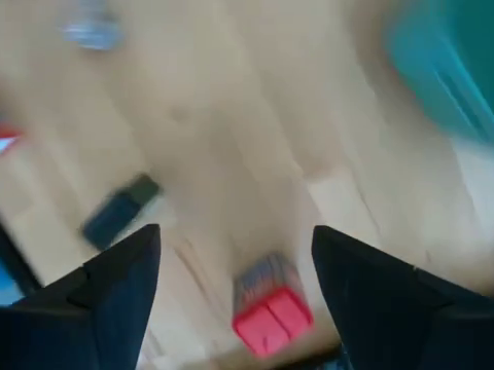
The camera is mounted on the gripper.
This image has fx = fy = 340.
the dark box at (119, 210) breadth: 3 centimetres
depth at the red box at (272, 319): 29 centimetres
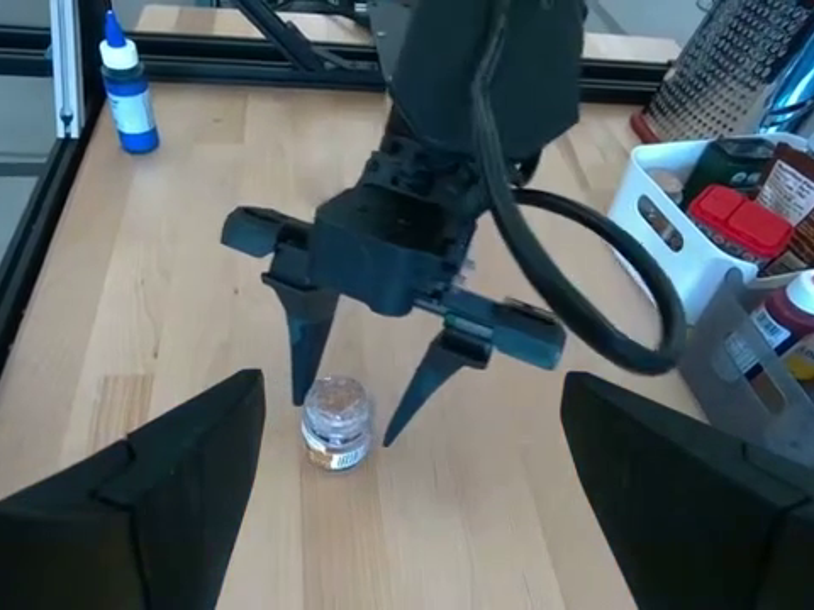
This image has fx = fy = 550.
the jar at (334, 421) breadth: 4 centimetres
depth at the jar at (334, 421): 29 centimetres
